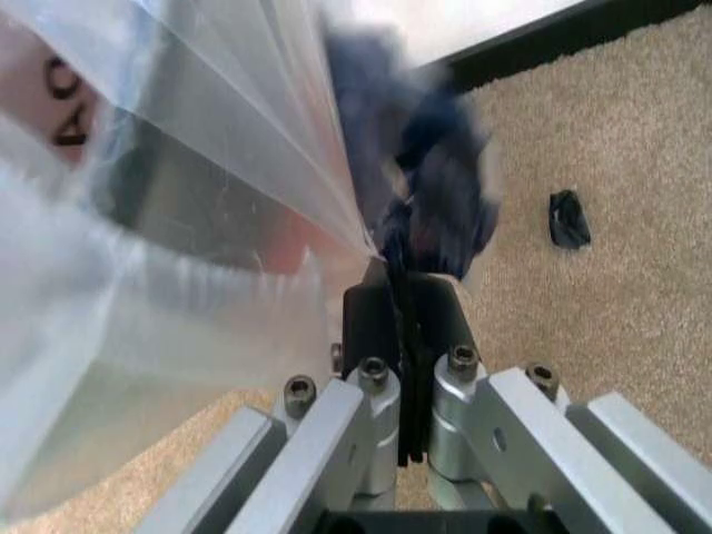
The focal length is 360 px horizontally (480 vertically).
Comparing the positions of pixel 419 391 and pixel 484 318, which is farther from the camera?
pixel 484 318

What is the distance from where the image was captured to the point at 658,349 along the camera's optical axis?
315 millimetres

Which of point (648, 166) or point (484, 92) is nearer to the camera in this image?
point (648, 166)

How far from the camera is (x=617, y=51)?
419 millimetres

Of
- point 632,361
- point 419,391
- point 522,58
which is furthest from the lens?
point 522,58

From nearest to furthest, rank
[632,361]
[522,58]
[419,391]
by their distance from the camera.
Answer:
[419,391]
[632,361]
[522,58]

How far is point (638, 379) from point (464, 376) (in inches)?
12.63

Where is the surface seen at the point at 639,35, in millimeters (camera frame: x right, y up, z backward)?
(331, 201, -412)

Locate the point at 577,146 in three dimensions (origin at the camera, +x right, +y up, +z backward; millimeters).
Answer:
(260, 105, -413)

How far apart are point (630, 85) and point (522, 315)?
235 millimetres

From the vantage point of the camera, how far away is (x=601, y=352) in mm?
335

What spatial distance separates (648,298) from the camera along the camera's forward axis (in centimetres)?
33.1

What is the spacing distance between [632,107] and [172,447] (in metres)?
0.680

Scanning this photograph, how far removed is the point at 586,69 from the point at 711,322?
0.823 ft

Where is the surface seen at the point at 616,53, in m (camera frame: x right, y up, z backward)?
(0.310, 0.188, -0.419)

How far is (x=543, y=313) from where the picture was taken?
37.2 centimetres

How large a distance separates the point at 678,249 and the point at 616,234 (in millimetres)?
48

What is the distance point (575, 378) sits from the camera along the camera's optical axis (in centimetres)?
33.8

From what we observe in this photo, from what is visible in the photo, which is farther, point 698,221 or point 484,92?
point 484,92

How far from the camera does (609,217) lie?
14.64 inches

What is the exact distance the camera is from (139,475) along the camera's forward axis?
54.6cm

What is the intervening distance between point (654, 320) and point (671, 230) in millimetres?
72

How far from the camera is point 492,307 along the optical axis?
400 millimetres
